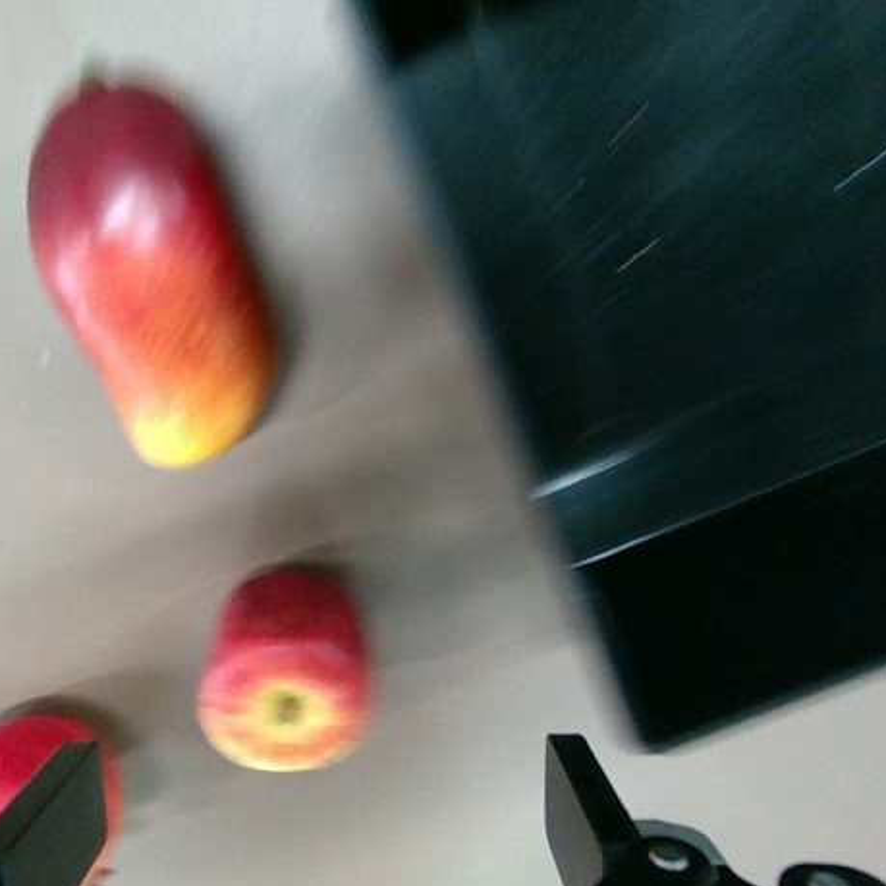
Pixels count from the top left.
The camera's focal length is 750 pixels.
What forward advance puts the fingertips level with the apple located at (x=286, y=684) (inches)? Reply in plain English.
Only counting the approach direction, the apple located at (x=286, y=684) is forward of the fingertip plane by 4.1 inches.
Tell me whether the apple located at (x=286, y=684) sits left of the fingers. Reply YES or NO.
YES
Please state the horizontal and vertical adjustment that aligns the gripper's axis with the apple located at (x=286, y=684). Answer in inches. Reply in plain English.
The sideways and vertical offset from the gripper's axis to the apple located at (x=286, y=684) is 0.9 inches left and 0.9 inches down.
